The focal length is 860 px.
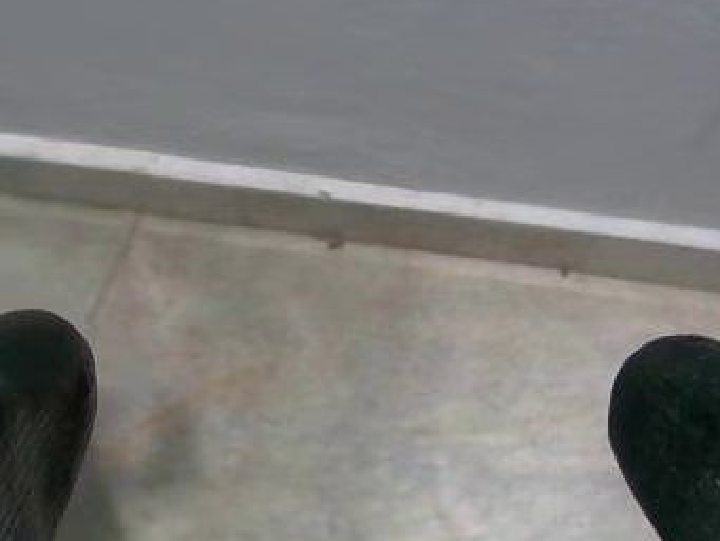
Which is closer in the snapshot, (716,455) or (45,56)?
(716,455)

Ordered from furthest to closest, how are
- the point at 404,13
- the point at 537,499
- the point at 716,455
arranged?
the point at 537,499, the point at 404,13, the point at 716,455

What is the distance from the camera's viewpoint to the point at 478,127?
0.607m

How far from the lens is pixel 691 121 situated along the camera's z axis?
1.869 feet

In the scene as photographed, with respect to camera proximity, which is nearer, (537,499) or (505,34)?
(505,34)

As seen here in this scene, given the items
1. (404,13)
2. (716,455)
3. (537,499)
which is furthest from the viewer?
(537,499)

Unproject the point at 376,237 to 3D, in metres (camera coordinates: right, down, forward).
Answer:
(0.014, -0.029, 0.767)

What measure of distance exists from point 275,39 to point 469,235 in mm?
271

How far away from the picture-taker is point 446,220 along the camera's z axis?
72.1cm

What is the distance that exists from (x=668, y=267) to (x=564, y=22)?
315 millimetres

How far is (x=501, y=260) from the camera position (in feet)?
2.534

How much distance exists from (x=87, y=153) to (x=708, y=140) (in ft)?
1.564

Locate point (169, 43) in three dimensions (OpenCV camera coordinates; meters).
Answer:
(-0.124, -0.148, 0.557)

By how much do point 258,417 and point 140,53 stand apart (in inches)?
12.40

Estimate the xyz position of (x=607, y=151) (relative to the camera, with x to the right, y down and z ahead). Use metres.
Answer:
(0.170, -0.082, 0.613)

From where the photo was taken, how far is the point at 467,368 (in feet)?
2.437

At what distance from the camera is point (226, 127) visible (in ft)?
2.145

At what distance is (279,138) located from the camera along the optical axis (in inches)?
25.85

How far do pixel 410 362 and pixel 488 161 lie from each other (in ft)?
0.629

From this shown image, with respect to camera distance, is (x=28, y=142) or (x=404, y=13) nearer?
(x=404, y=13)

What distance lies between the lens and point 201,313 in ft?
2.480

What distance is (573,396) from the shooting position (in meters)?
0.737

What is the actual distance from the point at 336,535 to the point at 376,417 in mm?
102
